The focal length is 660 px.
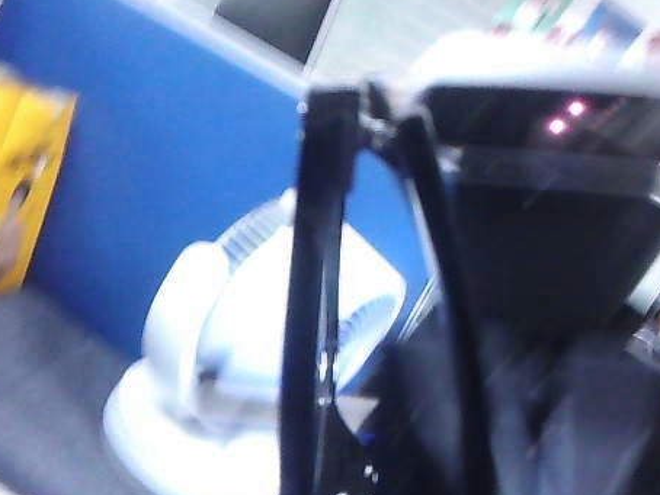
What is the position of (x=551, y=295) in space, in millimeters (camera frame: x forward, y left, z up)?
(172, -59, -13)

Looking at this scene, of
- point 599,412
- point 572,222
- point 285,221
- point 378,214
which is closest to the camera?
point 599,412

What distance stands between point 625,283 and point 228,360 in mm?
466

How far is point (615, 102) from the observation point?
14.8 centimetres

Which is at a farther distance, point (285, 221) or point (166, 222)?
point (166, 222)

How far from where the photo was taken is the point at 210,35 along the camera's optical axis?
2.442ft

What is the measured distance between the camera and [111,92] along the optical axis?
0.76 meters

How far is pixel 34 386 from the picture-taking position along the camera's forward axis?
2.072 feet

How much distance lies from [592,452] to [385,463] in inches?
2.06

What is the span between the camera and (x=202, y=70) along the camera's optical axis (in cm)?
74.7

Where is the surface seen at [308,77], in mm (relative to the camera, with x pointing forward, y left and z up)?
(768, 24, 195)

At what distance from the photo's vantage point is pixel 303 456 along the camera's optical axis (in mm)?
83

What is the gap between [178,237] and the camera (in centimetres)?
76.4

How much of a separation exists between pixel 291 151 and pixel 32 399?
0.36 metres

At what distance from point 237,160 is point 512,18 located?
1475 mm

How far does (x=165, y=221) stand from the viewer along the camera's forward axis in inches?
30.10

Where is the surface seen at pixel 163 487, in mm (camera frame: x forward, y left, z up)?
(602, 151, -218)

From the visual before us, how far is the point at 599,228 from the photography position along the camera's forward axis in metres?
0.16

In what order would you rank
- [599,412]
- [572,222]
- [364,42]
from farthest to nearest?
[364,42] → [572,222] → [599,412]

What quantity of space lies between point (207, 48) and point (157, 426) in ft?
1.33

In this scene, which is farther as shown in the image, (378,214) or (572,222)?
(378,214)

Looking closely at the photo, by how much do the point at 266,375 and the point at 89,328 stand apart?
0.967 ft

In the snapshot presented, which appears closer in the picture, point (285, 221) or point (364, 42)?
point (285, 221)
